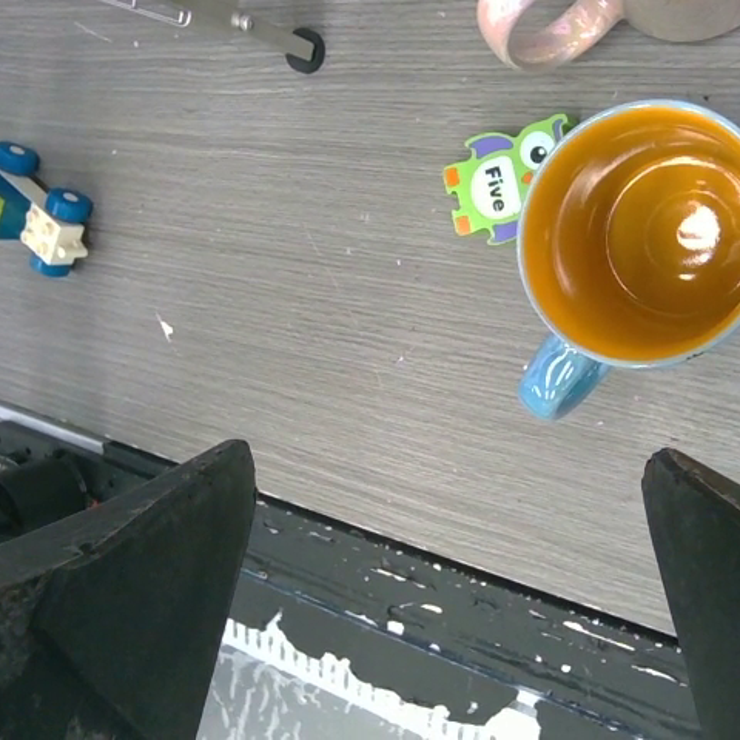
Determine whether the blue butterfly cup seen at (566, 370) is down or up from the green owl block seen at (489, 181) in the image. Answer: Down.
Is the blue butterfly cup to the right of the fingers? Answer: Yep.
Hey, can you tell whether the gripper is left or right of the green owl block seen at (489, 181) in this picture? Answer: Left.
